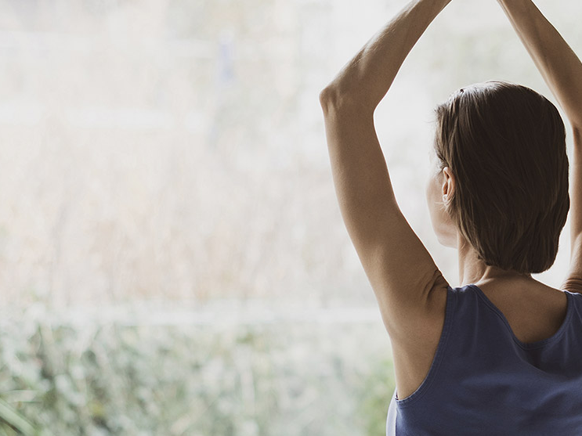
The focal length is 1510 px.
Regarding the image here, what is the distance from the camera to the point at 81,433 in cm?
507

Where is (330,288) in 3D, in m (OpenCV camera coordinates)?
(0.14, 0.24, 5.16)

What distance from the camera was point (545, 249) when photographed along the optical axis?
154 cm

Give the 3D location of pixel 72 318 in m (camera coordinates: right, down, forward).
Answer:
(-0.70, 0.33, 4.97)

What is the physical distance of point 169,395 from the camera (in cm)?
515

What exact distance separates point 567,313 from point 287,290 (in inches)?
143

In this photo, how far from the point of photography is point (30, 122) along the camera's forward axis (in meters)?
4.83

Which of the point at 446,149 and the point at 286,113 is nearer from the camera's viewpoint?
the point at 446,149

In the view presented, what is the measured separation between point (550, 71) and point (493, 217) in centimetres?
26

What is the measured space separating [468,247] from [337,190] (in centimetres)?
16

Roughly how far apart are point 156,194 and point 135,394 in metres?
0.69

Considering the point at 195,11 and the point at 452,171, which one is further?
the point at 195,11

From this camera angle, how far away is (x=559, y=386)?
1.45m

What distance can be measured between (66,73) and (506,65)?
4.79 ft

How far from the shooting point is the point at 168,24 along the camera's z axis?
500cm

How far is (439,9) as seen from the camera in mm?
1538

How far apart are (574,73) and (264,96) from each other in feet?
11.2

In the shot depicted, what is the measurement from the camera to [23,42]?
482 cm

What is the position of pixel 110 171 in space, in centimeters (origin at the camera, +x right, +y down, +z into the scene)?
(-58, -15, 494)

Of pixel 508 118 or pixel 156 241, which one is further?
pixel 156 241

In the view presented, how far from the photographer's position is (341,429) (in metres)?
5.27
